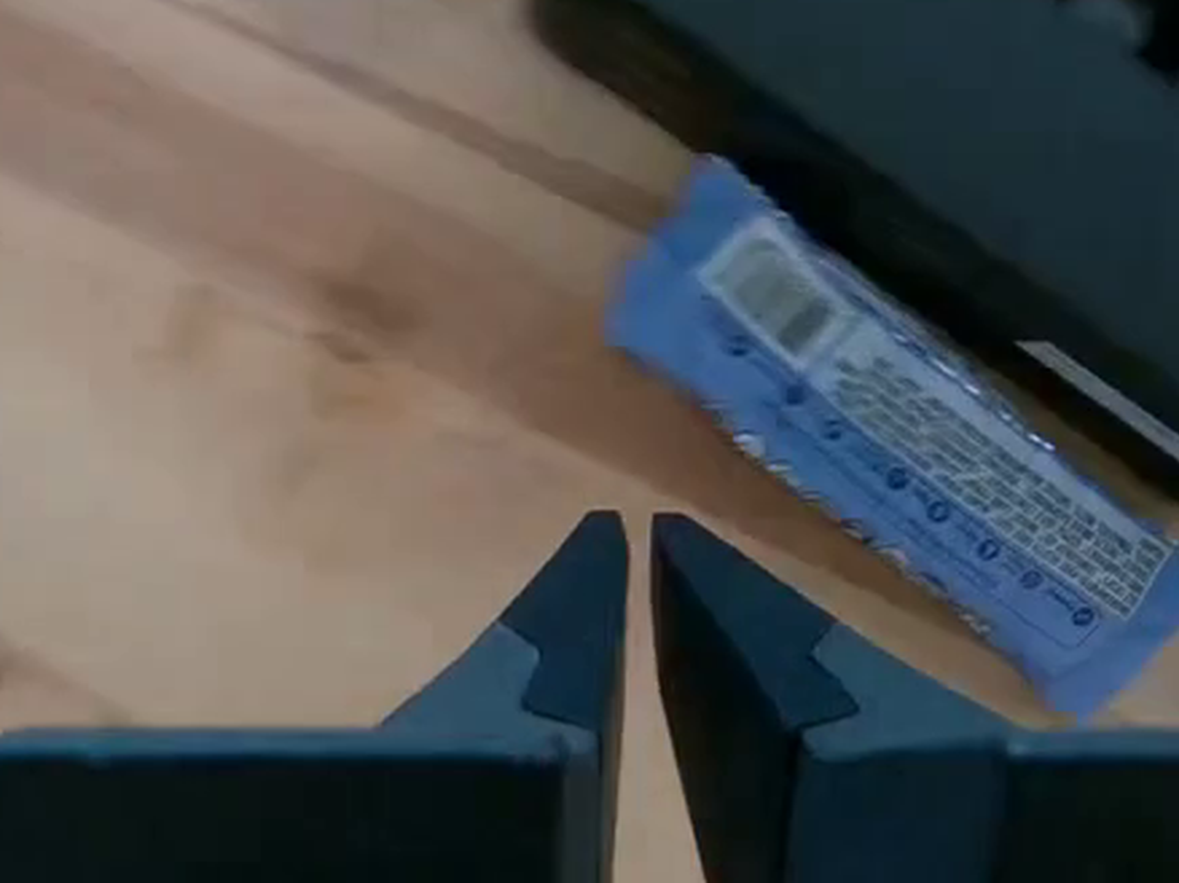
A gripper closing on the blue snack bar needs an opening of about 4 centimeters.
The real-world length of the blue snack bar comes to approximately 12 centimeters.
